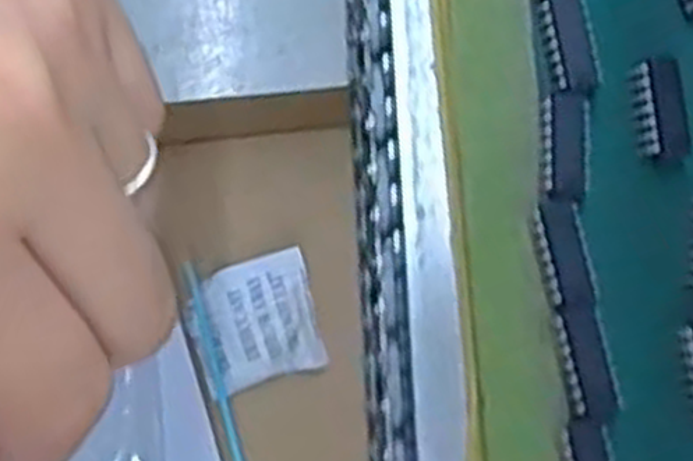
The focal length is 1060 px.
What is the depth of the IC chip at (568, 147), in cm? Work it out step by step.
Endpoints: (565, 92), (565, 200)
Real size ≈ 2.0 cm
Size in the image = 200 − 92 = 108 px
Depth = focal length × real size / size in the image = 1060 × 2.0 / 108 = 19.6 cm
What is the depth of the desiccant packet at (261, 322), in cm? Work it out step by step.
Endpoints: (240, 262), (275, 380)
Real size ≈ 3.5 cm
Size in the image = √((275 − 240)² + (380 − 262)²) = 123 px
Depth = focal length × real size / size in the image = 1060 × 3.5 / 123 = 30.2 cm
